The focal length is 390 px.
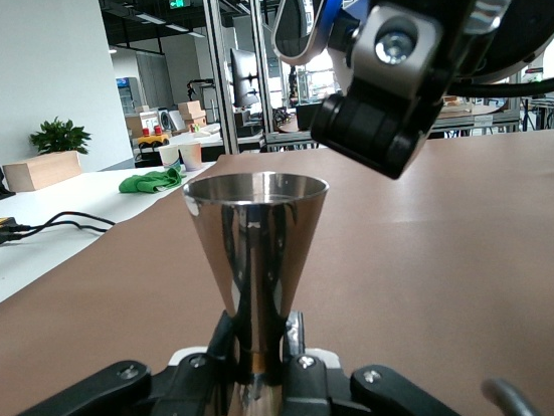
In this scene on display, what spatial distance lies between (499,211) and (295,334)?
1.808 ft

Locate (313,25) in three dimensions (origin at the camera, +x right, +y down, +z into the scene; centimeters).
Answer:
(1.7, -8.6, 18.1)

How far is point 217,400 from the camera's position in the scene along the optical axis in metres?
0.12

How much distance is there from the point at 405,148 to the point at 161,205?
0.78 m

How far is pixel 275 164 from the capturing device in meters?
1.15

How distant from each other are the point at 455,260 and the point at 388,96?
1.237 ft

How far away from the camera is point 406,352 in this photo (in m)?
0.31

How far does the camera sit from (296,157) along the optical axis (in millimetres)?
1220

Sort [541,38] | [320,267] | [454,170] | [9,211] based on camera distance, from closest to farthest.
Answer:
[541,38] < [320,267] < [454,170] < [9,211]

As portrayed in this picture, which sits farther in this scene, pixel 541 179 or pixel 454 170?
pixel 454 170

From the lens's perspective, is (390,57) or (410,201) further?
(410,201)

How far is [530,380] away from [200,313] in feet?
0.96

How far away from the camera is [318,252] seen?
20.43 inches

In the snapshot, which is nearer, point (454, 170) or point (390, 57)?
point (390, 57)

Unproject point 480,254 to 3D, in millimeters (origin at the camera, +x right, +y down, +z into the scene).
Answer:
(241, 55, 456)

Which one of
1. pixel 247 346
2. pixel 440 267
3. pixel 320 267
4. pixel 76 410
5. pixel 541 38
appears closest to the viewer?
pixel 76 410

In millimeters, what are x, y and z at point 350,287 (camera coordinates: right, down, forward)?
(79, 86, 421)

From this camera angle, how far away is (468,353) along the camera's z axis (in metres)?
0.30

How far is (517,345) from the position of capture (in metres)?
0.30

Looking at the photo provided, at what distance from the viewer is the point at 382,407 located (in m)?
0.10

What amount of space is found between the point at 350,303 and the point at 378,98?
296 mm

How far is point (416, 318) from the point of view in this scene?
0.35m

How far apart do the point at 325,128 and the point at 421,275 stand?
33.6 cm
